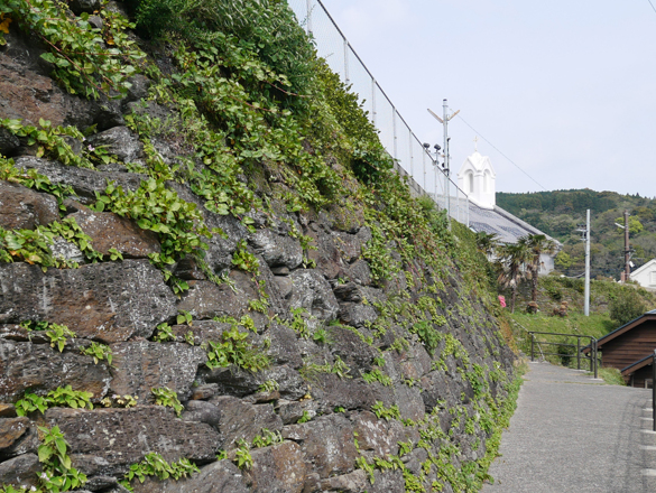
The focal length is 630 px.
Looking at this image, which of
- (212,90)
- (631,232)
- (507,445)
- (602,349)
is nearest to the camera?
(212,90)

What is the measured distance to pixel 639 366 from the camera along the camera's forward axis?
83.4ft

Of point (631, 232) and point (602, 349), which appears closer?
point (602, 349)

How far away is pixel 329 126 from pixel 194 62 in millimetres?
2753

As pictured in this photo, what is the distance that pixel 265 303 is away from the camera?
4573 millimetres

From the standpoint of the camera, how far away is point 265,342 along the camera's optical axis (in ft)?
14.0

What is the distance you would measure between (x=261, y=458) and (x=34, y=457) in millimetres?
1581

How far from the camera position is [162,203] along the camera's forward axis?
12.5 ft

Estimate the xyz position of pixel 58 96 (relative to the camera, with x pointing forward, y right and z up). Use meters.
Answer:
(3.72, -1.63, 0.91)

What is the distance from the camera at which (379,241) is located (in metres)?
8.01

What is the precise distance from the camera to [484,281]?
64.5 feet

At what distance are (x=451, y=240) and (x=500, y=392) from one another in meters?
3.79

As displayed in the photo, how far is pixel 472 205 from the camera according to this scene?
38.3 metres

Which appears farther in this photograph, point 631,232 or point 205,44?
point 631,232

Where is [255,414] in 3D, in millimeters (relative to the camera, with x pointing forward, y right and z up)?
(3878, -463, -1065)

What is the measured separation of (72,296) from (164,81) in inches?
93.2

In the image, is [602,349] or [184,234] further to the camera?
[602,349]

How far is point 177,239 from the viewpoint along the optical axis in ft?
12.6

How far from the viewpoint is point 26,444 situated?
8.18 ft

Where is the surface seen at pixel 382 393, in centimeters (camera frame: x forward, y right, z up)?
(585, 50, -138)

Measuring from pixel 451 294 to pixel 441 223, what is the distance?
2.74m

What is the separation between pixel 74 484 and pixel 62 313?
855 mm

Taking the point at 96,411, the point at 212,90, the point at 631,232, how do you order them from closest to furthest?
1. the point at 96,411
2. the point at 212,90
3. the point at 631,232
